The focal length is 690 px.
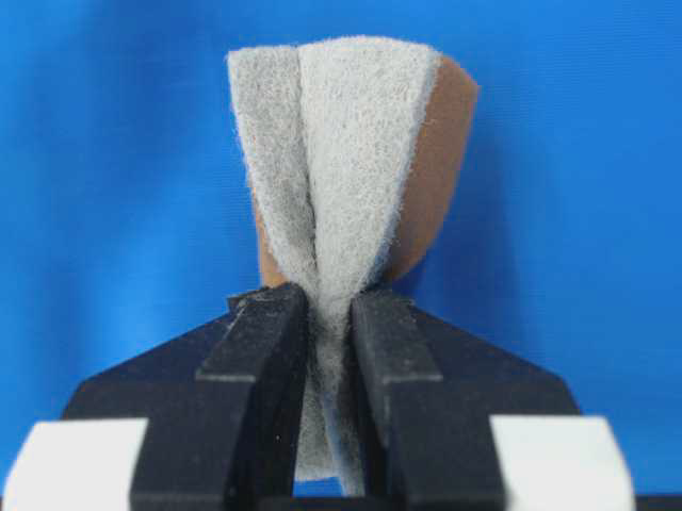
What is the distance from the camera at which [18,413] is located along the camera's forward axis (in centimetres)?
17.2

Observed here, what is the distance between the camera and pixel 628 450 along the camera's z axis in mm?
154

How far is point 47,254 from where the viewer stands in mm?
176

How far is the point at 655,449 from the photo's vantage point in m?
0.153

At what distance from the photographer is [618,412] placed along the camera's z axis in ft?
0.509

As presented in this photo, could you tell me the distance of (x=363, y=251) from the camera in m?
0.141
